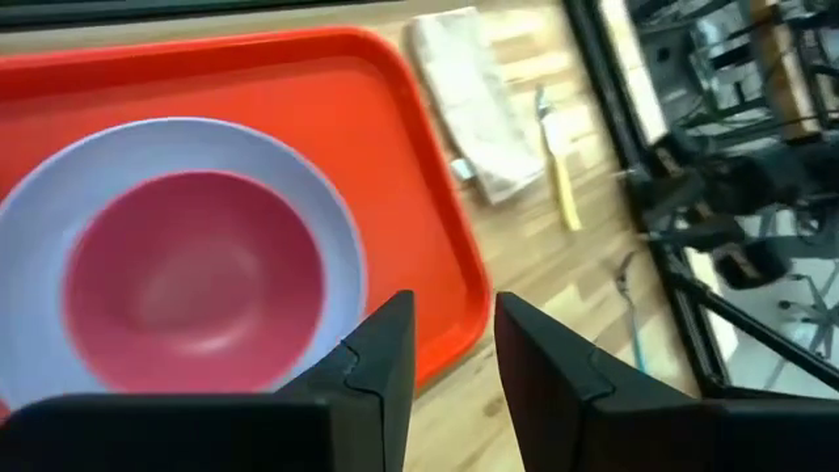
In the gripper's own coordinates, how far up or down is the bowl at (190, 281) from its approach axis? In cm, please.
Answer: 8.1 down
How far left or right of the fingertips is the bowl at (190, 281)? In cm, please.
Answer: 18.4 to the left
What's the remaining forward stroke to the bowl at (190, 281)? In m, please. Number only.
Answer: 0.188
